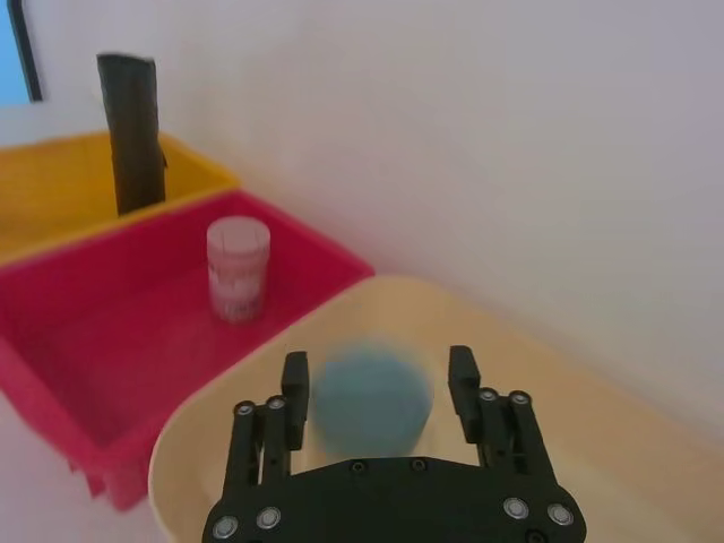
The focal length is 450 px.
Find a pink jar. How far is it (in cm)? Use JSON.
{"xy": [238, 240], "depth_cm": 34.0}
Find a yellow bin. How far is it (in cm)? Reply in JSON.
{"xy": [57, 181], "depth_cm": 45.8}
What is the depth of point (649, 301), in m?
0.287
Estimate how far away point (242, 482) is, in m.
0.118
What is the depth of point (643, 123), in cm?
25.1
